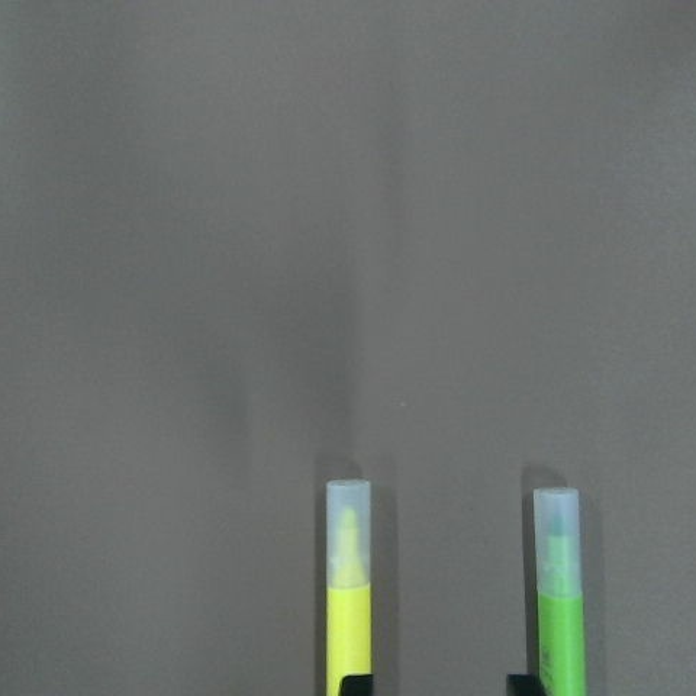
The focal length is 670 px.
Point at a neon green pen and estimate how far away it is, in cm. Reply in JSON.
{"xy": [560, 616], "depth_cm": 23.2}
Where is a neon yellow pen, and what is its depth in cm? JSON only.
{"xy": [348, 496], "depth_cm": 23.6}
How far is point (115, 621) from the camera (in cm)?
24.4
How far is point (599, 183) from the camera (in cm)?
24.4
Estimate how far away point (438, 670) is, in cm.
24.1
